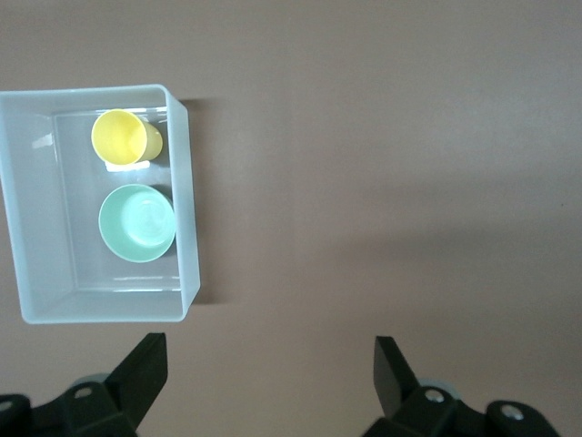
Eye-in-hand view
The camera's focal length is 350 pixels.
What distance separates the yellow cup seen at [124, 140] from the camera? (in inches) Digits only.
20.8

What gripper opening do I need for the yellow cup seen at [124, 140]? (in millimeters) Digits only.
95

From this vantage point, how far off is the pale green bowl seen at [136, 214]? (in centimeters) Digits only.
57.6

